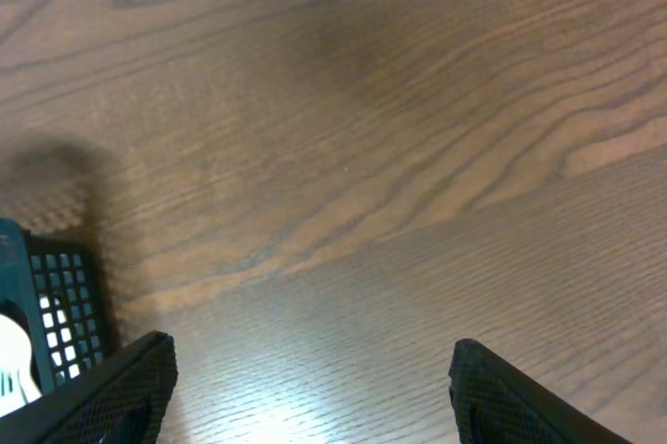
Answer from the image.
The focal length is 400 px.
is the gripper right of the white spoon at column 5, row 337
Yep.
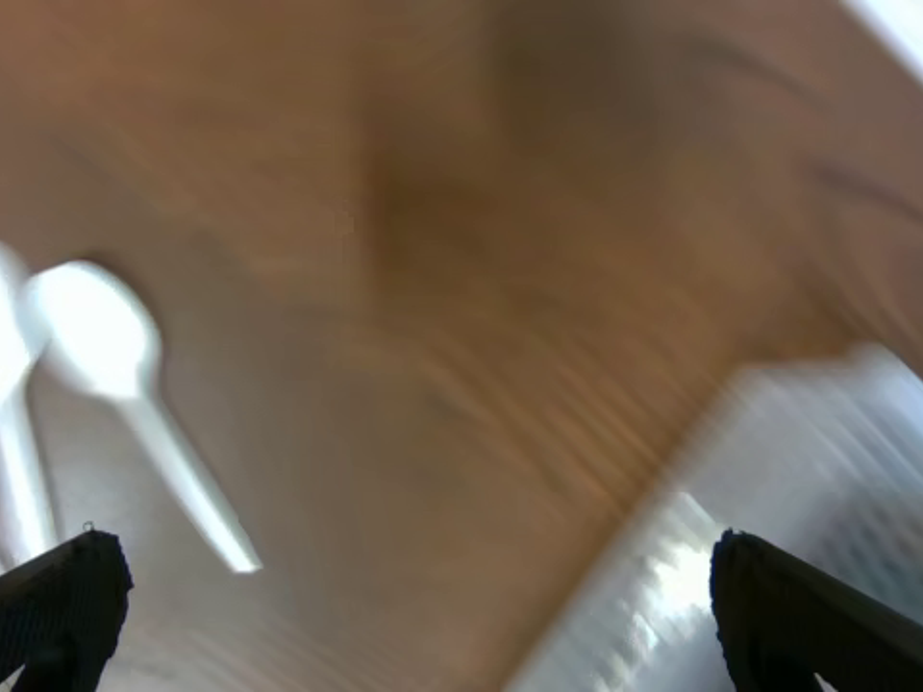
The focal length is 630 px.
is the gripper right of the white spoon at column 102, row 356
Yep.
